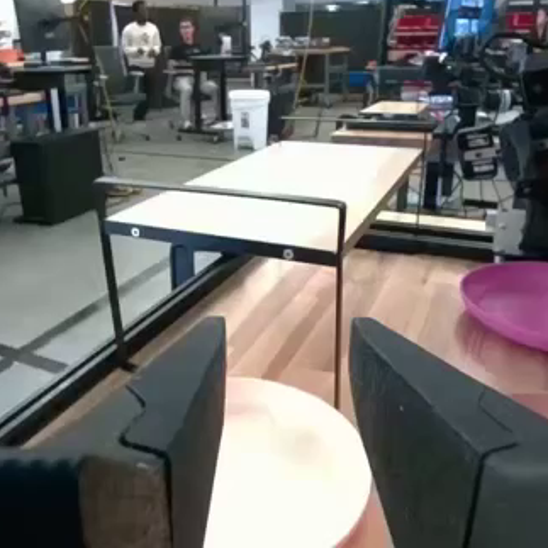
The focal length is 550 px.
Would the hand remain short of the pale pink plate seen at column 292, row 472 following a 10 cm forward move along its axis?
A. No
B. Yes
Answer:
B.
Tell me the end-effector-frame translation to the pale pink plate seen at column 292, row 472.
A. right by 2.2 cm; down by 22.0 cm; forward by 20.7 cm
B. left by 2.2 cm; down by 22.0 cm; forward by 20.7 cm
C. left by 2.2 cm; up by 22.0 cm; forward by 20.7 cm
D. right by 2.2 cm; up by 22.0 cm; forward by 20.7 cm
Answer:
A.
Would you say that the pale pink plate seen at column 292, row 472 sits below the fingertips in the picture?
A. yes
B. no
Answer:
A.
